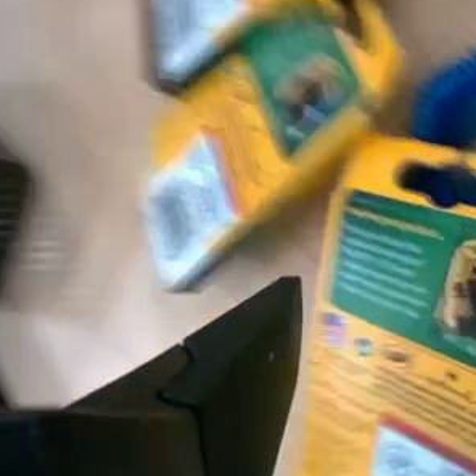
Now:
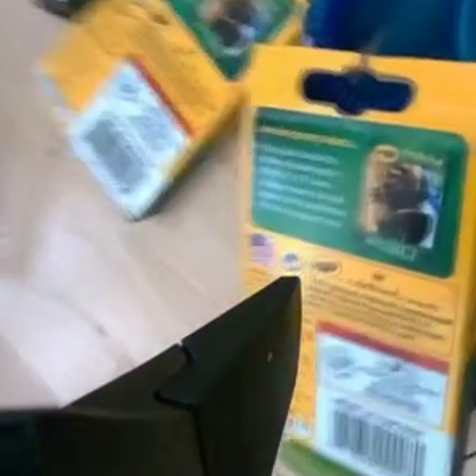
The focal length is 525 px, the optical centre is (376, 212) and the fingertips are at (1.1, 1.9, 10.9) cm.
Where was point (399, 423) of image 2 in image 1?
out of view
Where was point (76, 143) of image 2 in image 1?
[145, 206]
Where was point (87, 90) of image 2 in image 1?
[167, 158]
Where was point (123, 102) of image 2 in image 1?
[190, 171]
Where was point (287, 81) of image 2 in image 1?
[384, 168]
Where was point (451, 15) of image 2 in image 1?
out of view
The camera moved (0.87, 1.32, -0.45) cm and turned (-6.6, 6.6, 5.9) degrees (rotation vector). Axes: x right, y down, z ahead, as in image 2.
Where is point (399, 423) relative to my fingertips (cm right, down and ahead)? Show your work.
In image 1: out of view, so can't triangulate
Estimated depth ≈ 12.2 cm
Right of the camera = (x − centre x) × depth / focal length = (399 − 376) × 12.2 / 525 = 0.5 cm
Down from the camera = (y − centre y) × depth / focal length = (423 − 212) × 12.2 / 525 = 4.9 cm
Offset = (right, down, depth) − fingertips = (0.5, 4.9, 12.2) − (1.1, 1.9, 10.9) = (-0.6, 3.0, 1.3) cm
Between the fingers? no
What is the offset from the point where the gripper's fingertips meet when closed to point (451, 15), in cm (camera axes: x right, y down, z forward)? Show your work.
In image 1: out of view, so can't triangulate
Estimated depth ≈ 12.2 cm
Right of the camera = (x − centre x) × depth / focal length = (451 − 376) × 12.2 / 525 = 1.7 cm
Down from the camera = (y − centre y) × depth / focal length = (15 − 212) × 12.2 / 525 = -4.6 cm
Offset = (right, down, depth) − fingertips = (1.7, -4.6, 12.2) − (1.1, 1.9, 10.9) = (0.6, -6.5, 1.3) cm
Between the fingers? no
